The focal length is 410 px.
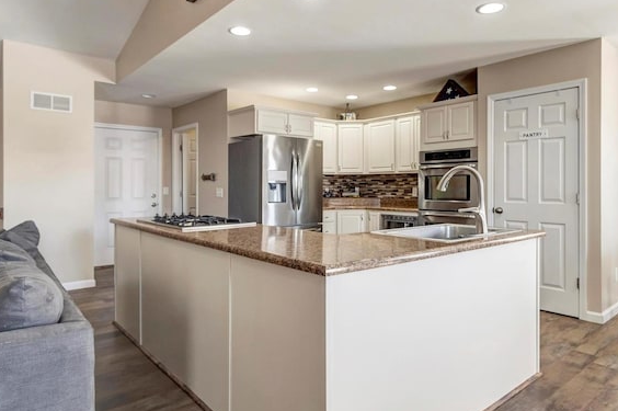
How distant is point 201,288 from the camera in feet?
7.15

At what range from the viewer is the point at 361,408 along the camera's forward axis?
152 cm

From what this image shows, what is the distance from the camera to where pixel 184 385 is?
7.76 feet

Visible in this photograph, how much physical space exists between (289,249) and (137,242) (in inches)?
68.8

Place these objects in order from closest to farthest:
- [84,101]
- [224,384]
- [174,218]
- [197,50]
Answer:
[224,384], [174,218], [197,50], [84,101]

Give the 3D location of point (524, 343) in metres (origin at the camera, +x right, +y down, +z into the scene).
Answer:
(1.21, 0.78, 2.32)

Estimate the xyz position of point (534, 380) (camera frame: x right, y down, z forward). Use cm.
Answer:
(131, 102, 240)

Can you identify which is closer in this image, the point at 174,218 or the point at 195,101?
the point at 174,218

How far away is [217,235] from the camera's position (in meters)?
2.27

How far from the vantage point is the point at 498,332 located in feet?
7.01

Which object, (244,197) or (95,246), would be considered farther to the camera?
(95,246)

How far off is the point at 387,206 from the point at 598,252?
263 centimetres

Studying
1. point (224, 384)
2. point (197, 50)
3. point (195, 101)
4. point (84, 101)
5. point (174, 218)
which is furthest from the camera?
point (195, 101)

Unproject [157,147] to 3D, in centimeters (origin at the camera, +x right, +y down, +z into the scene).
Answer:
(-231, -89, 637)

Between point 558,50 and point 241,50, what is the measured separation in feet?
9.09

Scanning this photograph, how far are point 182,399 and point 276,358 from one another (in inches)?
37.1

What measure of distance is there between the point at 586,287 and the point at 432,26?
8.33 feet

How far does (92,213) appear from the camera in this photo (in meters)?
4.92

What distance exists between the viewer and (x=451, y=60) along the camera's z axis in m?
3.92

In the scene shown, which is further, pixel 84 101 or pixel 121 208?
pixel 121 208

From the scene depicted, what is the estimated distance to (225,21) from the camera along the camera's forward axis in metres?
2.99

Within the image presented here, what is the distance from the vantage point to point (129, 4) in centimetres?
412

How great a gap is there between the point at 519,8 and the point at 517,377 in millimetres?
2348
